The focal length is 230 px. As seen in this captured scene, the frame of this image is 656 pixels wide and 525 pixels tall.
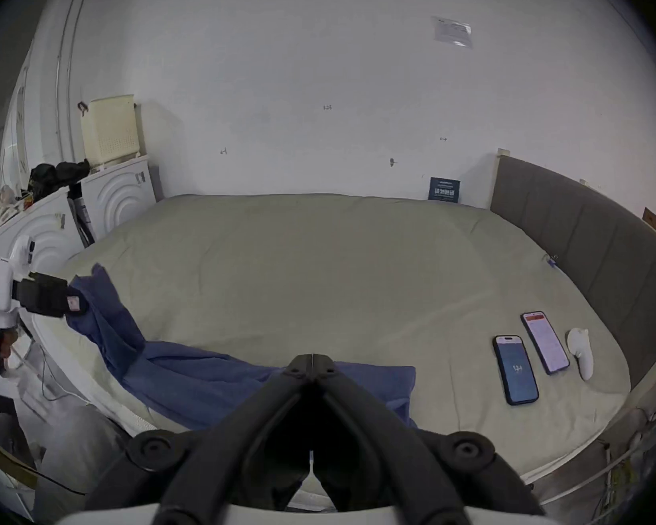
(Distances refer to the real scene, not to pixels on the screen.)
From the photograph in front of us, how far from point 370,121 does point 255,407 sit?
48.33 inches

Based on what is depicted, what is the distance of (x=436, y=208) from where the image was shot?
987 millimetres

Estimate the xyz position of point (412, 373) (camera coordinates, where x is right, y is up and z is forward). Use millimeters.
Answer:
(120, -155, 281)

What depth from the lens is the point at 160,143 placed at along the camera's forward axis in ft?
3.795

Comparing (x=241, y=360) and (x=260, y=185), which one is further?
(x=260, y=185)

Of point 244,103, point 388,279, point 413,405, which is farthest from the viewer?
point 244,103

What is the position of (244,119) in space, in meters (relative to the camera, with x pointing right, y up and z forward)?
(-0.461, 0.807, 1.050)

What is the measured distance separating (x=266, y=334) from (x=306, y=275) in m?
0.194

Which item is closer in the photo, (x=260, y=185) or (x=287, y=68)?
(x=287, y=68)

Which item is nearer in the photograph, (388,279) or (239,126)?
(388,279)

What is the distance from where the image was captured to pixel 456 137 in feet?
3.133

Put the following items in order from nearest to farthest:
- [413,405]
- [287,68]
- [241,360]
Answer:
[413,405]
[241,360]
[287,68]

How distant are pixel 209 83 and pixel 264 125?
477 millimetres

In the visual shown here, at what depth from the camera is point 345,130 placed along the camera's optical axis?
3.404 feet

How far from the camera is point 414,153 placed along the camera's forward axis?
1.046m

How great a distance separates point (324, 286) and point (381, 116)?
3.143 feet

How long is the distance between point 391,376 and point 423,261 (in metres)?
0.390

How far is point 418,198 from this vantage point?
116.8 centimetres

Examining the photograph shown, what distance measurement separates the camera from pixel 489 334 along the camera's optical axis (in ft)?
1.211

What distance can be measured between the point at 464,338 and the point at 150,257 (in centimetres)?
90.1

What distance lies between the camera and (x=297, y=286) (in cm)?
50.6

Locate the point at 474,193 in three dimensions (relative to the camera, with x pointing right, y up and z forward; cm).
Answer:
(84.2, 38.7, 108.8)

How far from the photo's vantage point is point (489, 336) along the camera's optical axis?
36.4 cm
